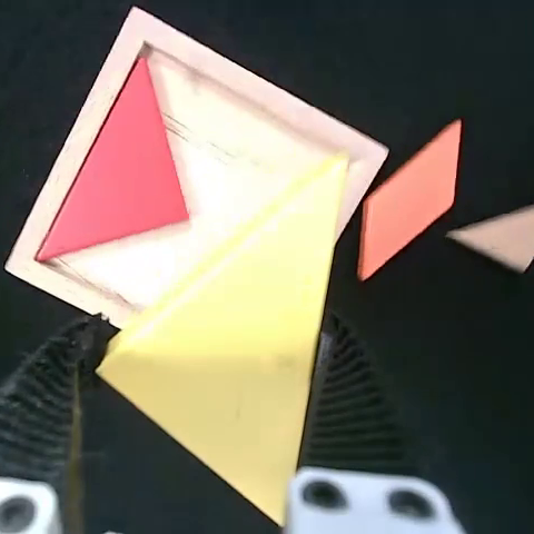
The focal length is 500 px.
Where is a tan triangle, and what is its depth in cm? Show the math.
Position in the image: (505, 235)
Opposite edges: (495, 217), (511, 268)
Size in pixels = sqrt((511 - 495)**2 + (268 - 217)**2) = 53 px
Real size ~ 2.3 cm
Depth = focal length * real size / size in pixels = 500 * 2.3 / 53 = 21.7 cm
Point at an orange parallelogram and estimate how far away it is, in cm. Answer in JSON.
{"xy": [408, 199], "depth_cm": 21.3}
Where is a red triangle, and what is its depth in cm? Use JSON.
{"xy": [118, 178], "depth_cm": 21.7}
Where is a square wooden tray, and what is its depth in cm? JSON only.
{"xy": [223, 167], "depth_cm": 21.8}
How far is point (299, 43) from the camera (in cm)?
21.2
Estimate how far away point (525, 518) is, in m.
0.25
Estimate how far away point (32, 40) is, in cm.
20.9
